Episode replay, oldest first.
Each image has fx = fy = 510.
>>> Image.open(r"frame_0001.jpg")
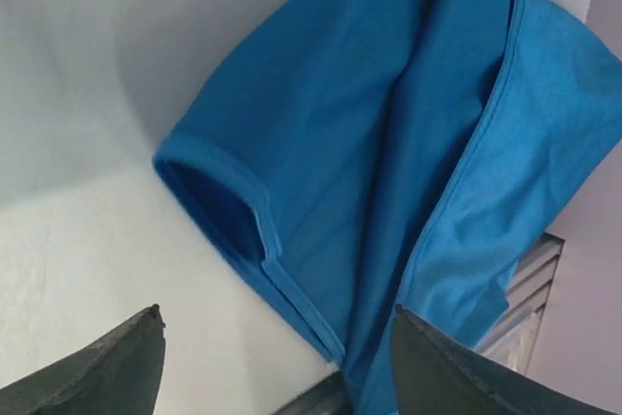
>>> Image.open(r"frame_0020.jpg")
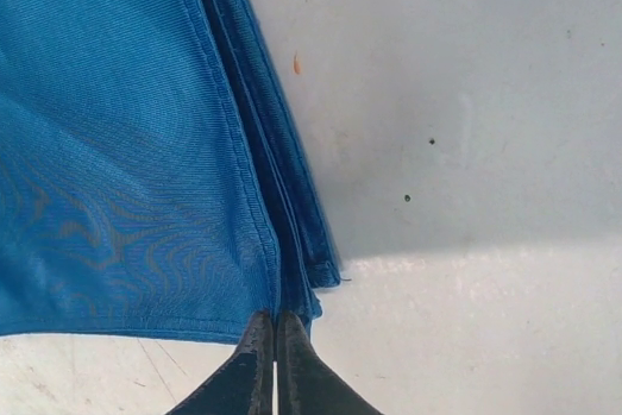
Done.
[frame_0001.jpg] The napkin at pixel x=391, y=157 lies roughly 5.6 inches from the fingertips.
